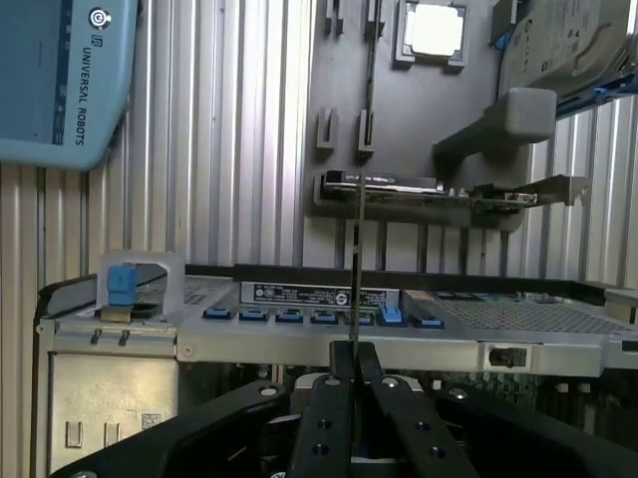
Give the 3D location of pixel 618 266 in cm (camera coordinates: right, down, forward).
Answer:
(29.6, 2.2, 38.2)

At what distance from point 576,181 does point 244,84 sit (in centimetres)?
28.1

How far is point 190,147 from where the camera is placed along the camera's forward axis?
362 mm

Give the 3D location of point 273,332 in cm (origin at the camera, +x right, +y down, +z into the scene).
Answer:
(-2.3, 4.6, 20.4)

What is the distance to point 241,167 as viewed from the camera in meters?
0.364

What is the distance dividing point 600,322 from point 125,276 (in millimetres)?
303

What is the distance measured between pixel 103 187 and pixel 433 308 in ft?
1.009

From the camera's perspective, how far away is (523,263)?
14.93 inches

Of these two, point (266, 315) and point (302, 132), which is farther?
point (302, 132)

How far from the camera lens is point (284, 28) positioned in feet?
1.186

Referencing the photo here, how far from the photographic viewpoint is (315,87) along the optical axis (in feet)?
1.169

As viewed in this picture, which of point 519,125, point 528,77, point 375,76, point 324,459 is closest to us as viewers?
point 324,459

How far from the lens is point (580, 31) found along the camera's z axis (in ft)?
0.830

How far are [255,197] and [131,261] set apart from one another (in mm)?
155

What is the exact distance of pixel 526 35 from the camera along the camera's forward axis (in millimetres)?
314

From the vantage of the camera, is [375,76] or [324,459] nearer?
[324,459]

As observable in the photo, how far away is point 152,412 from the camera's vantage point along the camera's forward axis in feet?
0.675

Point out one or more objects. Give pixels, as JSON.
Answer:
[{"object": "ram", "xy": [356, 259]}]
